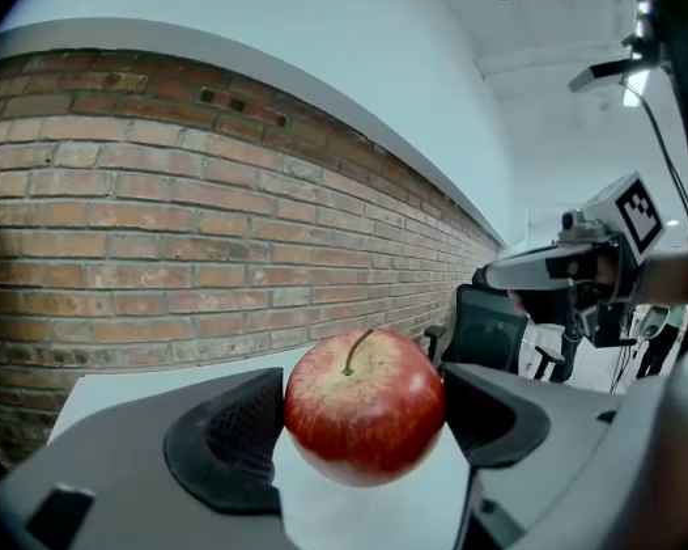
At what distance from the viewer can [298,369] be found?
3.00 inches

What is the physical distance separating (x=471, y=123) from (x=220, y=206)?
1325 millimetres

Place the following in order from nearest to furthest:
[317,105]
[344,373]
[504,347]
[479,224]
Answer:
[344,373] → [317,105] → [504,347] → [479,224]

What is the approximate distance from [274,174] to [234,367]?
1.534 ft

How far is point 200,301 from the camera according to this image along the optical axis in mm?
390

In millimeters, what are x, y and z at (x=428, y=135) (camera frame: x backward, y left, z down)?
(-590, -292, -511)

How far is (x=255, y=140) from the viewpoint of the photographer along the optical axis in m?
0.402

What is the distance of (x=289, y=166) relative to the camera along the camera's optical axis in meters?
0.465

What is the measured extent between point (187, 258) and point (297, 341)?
35.1 centimetres

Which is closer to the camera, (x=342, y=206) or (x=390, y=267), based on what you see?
(x=342, y=206)

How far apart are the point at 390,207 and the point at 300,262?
413 millimetres

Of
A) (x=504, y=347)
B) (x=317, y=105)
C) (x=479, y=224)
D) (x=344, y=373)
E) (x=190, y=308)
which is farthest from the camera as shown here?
(x=479, y=224)

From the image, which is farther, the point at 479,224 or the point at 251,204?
the point at 479,224

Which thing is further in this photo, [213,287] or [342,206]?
[342,206]

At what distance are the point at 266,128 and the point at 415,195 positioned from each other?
64.3 centimetres

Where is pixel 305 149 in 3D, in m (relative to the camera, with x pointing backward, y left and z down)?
(-0.479, 0.109, -0.332)

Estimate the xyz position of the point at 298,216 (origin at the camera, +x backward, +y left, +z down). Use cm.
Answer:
(-50.7, 11.9, -15.2)

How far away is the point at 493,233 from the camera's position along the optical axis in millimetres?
1655

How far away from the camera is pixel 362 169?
1.991ft

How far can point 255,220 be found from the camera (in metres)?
0.442

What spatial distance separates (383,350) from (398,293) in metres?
0.789

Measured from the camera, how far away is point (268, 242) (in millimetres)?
470

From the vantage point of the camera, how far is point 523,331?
0.887 m
